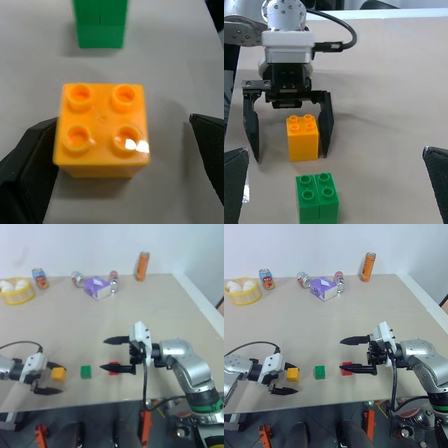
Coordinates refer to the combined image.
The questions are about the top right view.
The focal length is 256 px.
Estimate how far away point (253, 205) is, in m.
0.226
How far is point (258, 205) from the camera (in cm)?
22.7
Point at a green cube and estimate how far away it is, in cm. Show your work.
Pixel: (315, 200)
Edges: (298, 204), (338, 201)
Apparent size = √((338 − 298)² + (204 − 201)²) = 40 px
Actual size ≈ 2.9 cm
Distance = focal length × actual size / apparent size = 256 × 2.9 / 40 = 18.6 cm
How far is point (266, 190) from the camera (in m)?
0.240
